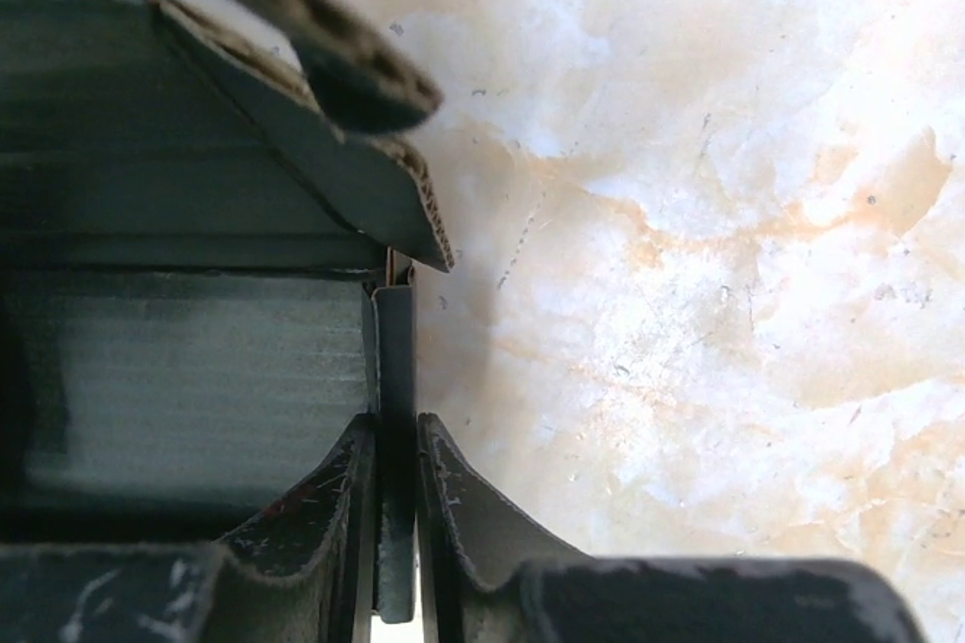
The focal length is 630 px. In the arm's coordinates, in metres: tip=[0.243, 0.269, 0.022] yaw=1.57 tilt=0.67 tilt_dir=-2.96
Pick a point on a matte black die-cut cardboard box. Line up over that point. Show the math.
Matte black die-cut cardboard box: at (105, 309)
Where the gripper would land: (404, 413)
Offset right in the image ≈ -0.071 m
Offset up in the image ≈ 0.026 m
Image right, in the arm's axes = (cos(yaw), sin(yaw)) = (cos(1.57), sin(1.57)) = (0.001, 1.000)
Image up, in the arm's axes = (-sin(yaw), cos(yaw)) = (-1.000, 0.001)
Move = offset right · image right + offset up · image up = -0.071 · (0.001, 1.000) + 0.026 · (-1.000, 0.001) = (-0.026, -0.071) m
New position = tip + move = (0.243, 0.269) + (-0.026, -0.071) = (0.217, 0.198) m
Length of the move = √((-0.026)² + (-0.071)²) = 0.076 m
Already lined up (within 0.02 m)? 0.076 ≥ 0.02, so no
